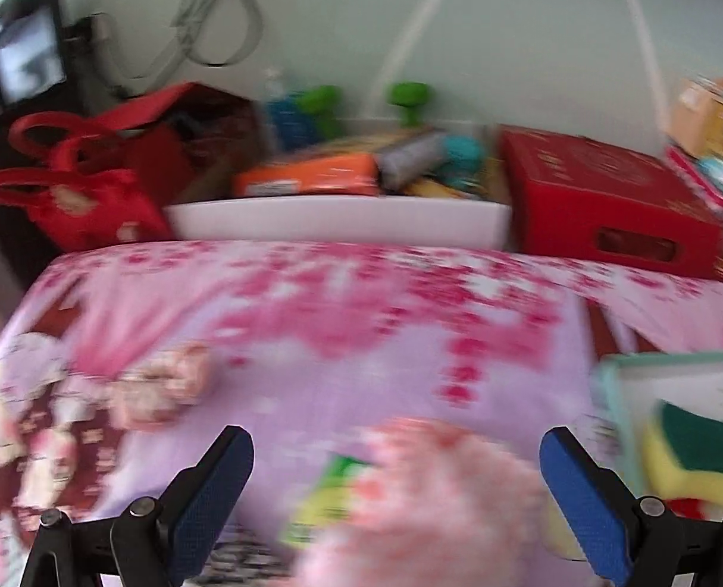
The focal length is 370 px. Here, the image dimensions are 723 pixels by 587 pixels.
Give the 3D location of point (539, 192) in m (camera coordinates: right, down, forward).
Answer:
(0.205, -0.123, 0.382)

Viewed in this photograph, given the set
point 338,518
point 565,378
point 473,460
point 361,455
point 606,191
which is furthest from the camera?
point 606,191

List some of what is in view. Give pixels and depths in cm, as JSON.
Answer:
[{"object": "pink fluffy cloth", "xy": [420, 527], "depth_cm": 14.4}, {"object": "pink scrunchie", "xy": [170, 384], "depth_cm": 23.4}, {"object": "red box", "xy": [604, 206], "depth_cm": 36.9}, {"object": "pink floral bedsheet", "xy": [337, 336], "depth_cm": 28.9}, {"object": "tray", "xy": [694, 360], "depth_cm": 20.5}]

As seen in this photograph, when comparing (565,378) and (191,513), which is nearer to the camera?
(191,513)

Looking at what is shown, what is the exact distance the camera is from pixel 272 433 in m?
0.23

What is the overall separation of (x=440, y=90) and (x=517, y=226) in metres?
0.29

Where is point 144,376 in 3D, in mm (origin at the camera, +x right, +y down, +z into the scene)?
(-169, 59, 241)

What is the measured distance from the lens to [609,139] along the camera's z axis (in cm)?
52.6

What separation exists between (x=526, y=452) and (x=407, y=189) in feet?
1.06

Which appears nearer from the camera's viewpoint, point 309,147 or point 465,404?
point 465,404

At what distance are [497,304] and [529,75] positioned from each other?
0.47 metres

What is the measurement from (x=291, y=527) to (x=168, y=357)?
0.16 metres

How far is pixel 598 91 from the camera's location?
1.559 feet

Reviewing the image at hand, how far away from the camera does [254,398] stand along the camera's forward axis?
0.827 ft

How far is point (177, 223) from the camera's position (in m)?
0.44

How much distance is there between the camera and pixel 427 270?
339mm

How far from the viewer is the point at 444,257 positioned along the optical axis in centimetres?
35.4

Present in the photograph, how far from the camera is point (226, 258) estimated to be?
1.253ft
